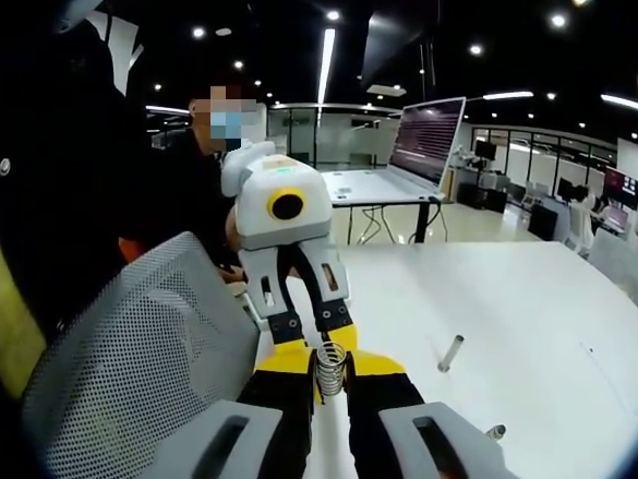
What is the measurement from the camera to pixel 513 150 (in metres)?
4.02

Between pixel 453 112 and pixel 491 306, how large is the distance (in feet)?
1.39

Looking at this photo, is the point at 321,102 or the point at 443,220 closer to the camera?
the point at 443,220

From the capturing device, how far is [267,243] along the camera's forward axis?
0.18 metres

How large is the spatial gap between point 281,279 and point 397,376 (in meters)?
0.13

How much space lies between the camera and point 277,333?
15.0 centimetres

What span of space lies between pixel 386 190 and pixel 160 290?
0.49 meters

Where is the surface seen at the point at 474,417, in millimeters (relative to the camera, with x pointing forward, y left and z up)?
(154, -174, -198)

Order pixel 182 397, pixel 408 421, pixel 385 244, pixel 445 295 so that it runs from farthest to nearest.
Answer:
pixel 385 244 → pixel 445 295 → pixel 182 397 → pixel 408 421

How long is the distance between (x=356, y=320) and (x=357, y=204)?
237 mm

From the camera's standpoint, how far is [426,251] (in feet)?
1.78

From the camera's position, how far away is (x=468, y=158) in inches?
167.18

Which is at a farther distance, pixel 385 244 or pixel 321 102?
pixel 321 102

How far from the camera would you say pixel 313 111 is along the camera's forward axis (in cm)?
558.2

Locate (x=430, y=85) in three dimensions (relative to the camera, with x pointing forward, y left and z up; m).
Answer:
(0.524, -0.329, 0.471)

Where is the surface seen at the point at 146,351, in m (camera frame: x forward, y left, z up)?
(0.143, 0.153, -0.096)

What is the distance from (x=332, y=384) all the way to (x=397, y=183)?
1.807ft

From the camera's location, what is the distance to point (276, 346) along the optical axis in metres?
0.14

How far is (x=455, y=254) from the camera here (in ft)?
1.72

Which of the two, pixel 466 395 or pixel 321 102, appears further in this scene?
pixel 321 102

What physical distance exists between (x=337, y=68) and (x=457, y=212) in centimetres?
389.2

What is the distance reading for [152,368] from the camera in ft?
0.46

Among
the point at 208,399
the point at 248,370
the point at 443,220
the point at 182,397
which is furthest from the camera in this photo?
the point at 443,220
